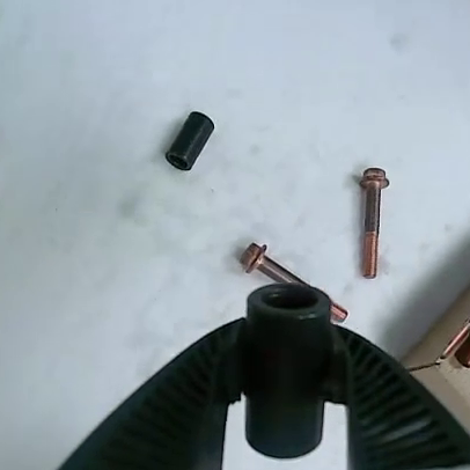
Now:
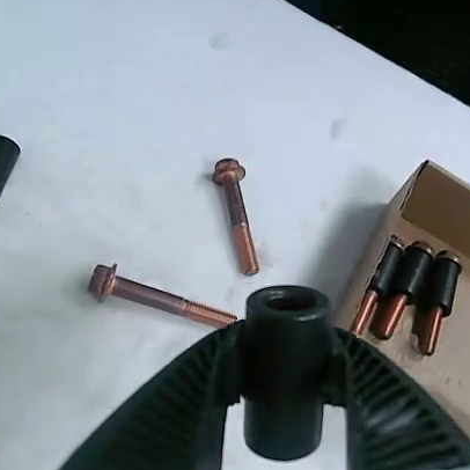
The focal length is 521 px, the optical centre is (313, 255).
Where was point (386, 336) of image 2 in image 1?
[468, 364]
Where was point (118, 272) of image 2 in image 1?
[266, 253]
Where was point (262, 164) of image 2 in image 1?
[404, 177]
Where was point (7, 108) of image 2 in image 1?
[211, 85]
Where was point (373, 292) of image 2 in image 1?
[469, 323]
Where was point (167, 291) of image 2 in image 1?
[298, 277]
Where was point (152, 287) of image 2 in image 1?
[288, 271]
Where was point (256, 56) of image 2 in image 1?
[429, 64]
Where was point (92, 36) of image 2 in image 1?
[290, 24]
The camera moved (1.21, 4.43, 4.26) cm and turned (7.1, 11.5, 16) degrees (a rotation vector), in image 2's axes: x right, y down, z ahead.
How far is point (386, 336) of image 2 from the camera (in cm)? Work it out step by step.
Same point in image 1: (468, 364)
Lens distortion: small
With the camera's turn undone = (468, 364) rotated by (-7.1, -11.5, -16) degrees = (395, 394)
Disparity in y = 394 - 336 = 58 px
Pixels from centre = 394 - 255 = 139 px
Depth = (focal length * move down - pixels from centre * move ahead) / disparity = (521 * 4.43 - 139 * 4.26) / 58 = (2308.03 - 592.14) / 58 = 1715.89 / 58 = 29.6 cm
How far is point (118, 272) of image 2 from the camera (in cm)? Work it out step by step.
Same point in image 1: (266, 253)
Lens distortion: small
With the camera's turn undone = (266, 253) rotated by (-7.1, -11.5, -16) degrees = (168, 347)
Disparity in y = 347 - 272 = 75 px
Pixels from centre = 347 - 255 = 92 px
Depth = (focal length * move down - pixels from centre * move ahead) / disparity = (521 * 4.43 - 92 * 4.26) / 75 = (2308.03 - 391.92) / 75 = 1916.11 / 75 = 25.5 cm
